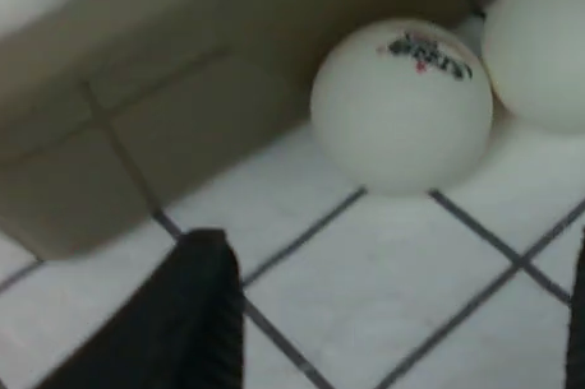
<question>If I'm looking through this camera, how far away is the white ball seen at (x=401, y=84)?</question>
<answer>26.5 cm</answer>
<question>I'd like to know the width of the white ball seen at (x=401, y=84).</question>
<answer>4.4 cm</answer>
